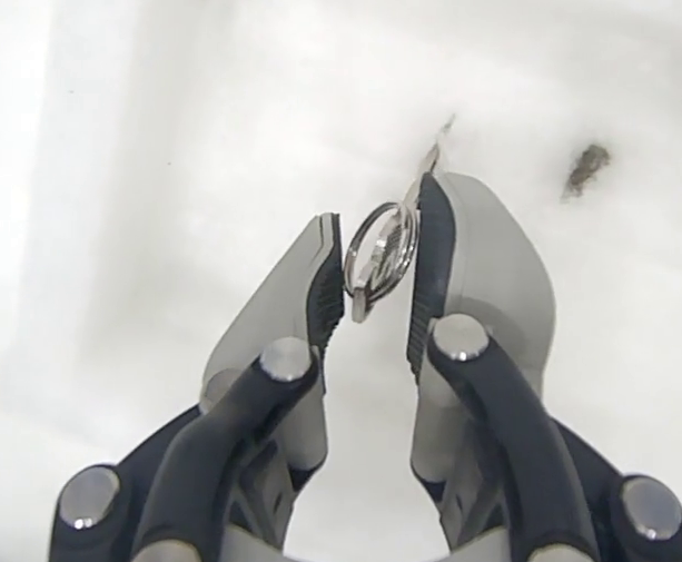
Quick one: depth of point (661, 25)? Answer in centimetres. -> 11.9 cm.
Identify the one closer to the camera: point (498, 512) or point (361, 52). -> Point (498, 512).
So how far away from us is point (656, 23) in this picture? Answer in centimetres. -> 11.9 cm.
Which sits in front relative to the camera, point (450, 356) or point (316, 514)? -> Point (450, 356).
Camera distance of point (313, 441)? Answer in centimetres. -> 9.3 cm.
